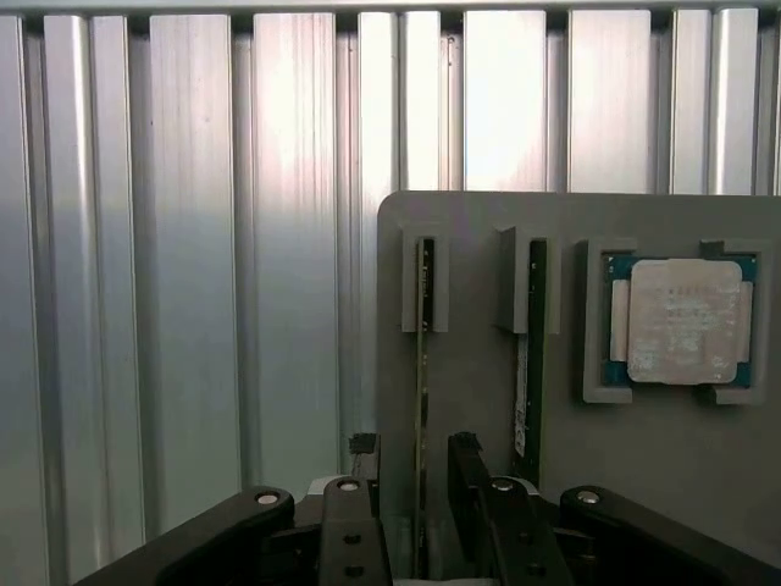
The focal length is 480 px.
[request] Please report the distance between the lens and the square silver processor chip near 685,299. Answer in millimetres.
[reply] About 163 millimetres.
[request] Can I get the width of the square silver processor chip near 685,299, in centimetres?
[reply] About 3.9 centimetres.
